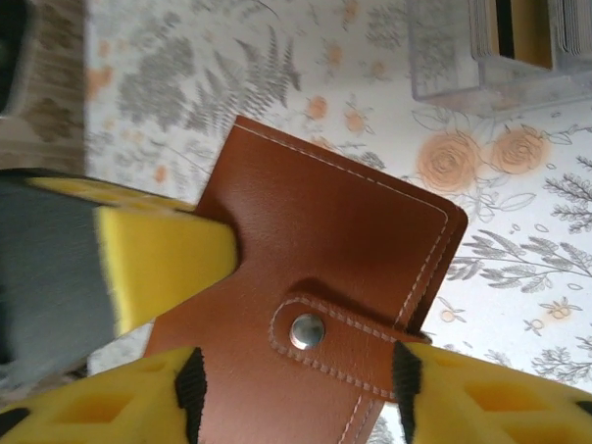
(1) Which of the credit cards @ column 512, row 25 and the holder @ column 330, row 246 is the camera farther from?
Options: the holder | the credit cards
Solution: the credit cards
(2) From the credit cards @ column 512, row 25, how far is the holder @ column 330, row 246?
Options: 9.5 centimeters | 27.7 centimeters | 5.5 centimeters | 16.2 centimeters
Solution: 16.2 centimeters
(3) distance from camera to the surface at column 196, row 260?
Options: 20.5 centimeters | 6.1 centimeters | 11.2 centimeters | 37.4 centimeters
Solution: 11.2 centimeters
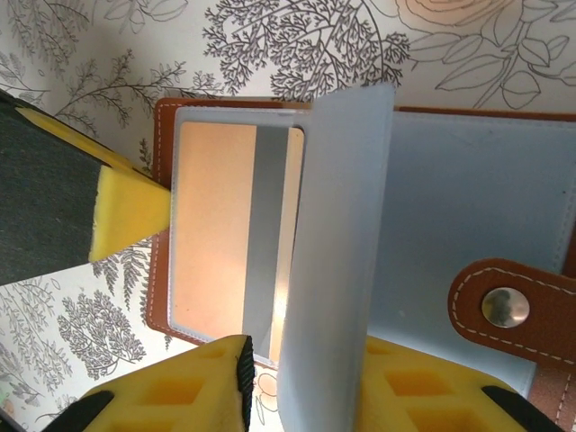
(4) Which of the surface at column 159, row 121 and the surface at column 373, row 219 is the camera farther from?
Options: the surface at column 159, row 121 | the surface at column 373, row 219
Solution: the surface at column 159, row 121
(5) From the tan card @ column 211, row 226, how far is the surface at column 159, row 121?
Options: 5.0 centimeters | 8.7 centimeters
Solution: 5.0 centimeters
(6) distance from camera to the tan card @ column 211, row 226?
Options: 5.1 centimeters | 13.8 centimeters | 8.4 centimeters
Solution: 13.8 centimeters
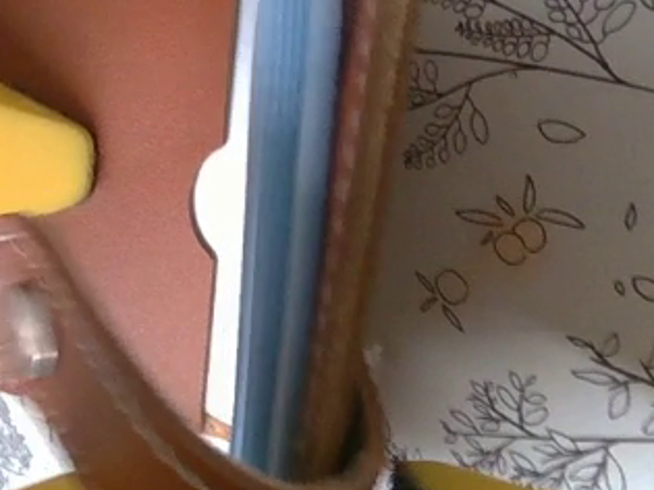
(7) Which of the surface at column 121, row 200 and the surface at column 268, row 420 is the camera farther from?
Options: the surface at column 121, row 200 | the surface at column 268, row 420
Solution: the surface at column 121, row 200
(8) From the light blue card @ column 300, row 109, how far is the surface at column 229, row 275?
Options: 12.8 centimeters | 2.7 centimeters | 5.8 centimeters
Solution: 5.8 centimeters
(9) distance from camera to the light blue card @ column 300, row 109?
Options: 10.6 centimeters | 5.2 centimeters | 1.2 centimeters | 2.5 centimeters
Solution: 10.6 centimeters
